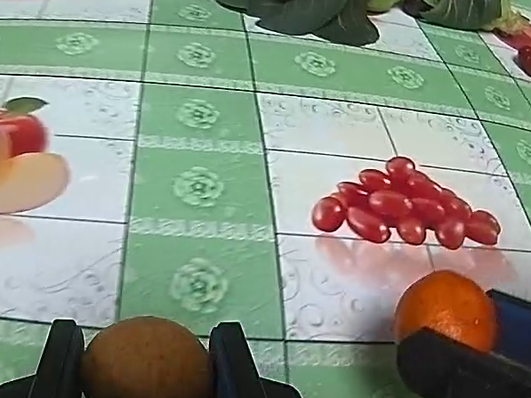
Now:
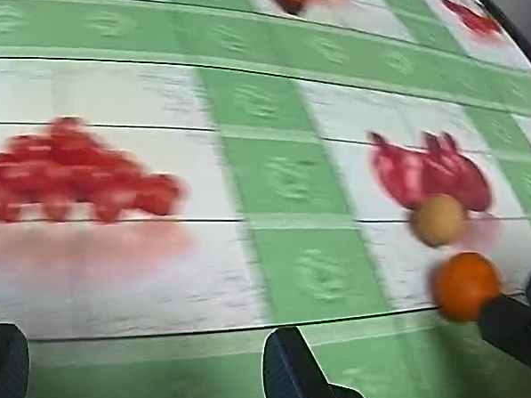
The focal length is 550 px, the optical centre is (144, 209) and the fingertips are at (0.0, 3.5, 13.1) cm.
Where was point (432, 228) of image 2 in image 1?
out of view
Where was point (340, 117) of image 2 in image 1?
out of view
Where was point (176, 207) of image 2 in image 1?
[495, 239]
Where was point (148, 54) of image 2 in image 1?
[443, 107]
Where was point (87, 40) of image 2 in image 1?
[393, 90]
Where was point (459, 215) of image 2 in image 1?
out of view
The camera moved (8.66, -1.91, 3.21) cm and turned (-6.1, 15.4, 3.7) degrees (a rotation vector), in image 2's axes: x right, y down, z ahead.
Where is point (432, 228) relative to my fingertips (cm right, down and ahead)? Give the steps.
In image 1: out of view, so can't triangulate
Depth by eye ~ 23.0 cm
Right of the camera ~ 13.4 cm
Down from the camera ~ 0.9 cm
From the fingertips = (right, down, depth) - fingertips = (13.4, 0.9, 23.0) - (0.0, 3.5, 13.1) = (13.4, -2.6, 9.9) cm
Is that point where the fingertips would close? no
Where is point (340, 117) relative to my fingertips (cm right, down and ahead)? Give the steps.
In image 1: out of view, so can't triangulate
Depth by eye ~ 28.1 cm
Right of the camera ~ 10.6 cm
Down from the camera ~ -5.0 cm
From the fingertips = (right, down, depth) - fingertips = (10.6, -5.0, 28.1) - (0.0, 3.5, 13.1) = (10.6, -8.5, 15.0) cm
Is that point where the fingertips would close? no
